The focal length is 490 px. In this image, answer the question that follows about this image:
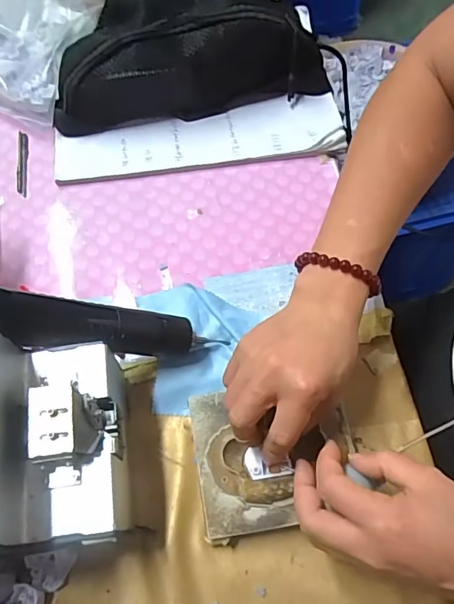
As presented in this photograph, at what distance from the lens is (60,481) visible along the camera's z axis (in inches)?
11.61

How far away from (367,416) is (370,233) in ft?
0.498

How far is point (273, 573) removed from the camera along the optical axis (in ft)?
1.122

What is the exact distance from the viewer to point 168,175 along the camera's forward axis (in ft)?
1.653

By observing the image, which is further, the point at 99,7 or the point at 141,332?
the point at 99,7

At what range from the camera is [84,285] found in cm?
45.0

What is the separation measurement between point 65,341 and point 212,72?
1.043 feet

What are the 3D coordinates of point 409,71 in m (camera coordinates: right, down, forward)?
(0.127, -0.161, 0.357)

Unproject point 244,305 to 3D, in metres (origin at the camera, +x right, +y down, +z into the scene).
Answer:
(0.015, 0.004, 0.438)

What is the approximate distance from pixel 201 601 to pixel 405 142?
13.86 inches

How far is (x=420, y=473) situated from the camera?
0.286 metres

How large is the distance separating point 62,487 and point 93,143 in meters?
0.370

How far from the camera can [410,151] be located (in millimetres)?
349

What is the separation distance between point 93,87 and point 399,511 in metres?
0.463

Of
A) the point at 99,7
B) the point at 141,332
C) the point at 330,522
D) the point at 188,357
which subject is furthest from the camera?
the point at 99,7

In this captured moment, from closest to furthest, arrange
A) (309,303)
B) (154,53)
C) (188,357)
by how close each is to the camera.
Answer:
(309,303) < (188,357) < (154,53)

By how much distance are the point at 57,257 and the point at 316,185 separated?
0.859 ft

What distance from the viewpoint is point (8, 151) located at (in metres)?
0.535

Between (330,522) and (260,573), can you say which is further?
(260,573)

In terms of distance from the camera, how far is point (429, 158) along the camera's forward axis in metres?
0.350

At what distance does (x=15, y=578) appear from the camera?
0.335 m

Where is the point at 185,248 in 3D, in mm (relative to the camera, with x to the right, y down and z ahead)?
(-40, -50, 468)

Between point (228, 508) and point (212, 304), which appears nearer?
point (228, 508)
